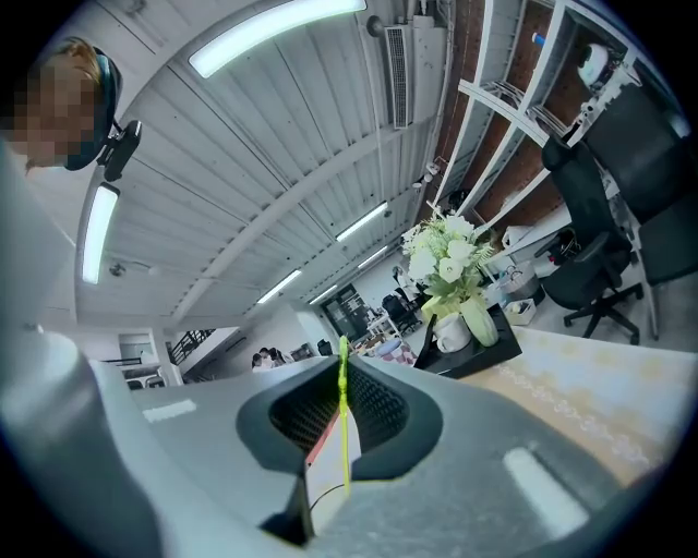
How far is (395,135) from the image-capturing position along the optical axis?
180.7 cm

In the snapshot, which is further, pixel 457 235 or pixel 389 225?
pixel 389 225

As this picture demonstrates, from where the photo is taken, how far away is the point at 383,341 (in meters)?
1.593

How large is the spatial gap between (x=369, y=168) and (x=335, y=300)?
12.358ft

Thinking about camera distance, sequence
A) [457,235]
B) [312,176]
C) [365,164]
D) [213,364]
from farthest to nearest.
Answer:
[213,364] > [365,164] > [312,176] > [457,235]

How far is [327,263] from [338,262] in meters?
0.428

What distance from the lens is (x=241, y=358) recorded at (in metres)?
4.218

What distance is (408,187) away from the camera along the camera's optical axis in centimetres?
354.8

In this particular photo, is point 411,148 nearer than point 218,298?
Yes

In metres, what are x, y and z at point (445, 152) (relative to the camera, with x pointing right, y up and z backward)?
(1.619, 2.002, -2.068)

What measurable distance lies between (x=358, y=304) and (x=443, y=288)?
4.707 metres

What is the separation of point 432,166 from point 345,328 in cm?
451.1

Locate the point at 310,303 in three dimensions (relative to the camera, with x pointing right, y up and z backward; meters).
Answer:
(-1.123, -0.903, -5.070)

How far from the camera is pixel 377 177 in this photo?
8.934 feet

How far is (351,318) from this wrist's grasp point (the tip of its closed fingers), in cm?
495.6

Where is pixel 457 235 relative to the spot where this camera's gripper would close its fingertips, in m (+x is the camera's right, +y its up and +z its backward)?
(0.198, 0.120, -0.141)

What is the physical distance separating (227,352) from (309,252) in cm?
423.7

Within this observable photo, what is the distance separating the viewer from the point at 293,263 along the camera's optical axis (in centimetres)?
361.4

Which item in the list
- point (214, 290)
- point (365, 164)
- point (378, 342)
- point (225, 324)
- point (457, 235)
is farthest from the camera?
point (225, 324)

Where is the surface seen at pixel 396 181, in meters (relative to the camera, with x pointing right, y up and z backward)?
(1.057, 1.962, -3.104)

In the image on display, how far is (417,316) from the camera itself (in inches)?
170.45

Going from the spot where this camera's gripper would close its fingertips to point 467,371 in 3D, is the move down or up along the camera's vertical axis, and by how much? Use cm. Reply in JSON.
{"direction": "down", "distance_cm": 15.8}

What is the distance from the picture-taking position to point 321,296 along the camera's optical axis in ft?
16.486

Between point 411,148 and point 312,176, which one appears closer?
point 312,176

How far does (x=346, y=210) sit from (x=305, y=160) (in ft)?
4.742

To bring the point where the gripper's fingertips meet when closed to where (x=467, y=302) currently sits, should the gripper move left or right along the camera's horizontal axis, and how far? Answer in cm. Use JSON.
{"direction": "right", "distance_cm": 27.7}

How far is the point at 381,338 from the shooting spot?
167.7cm
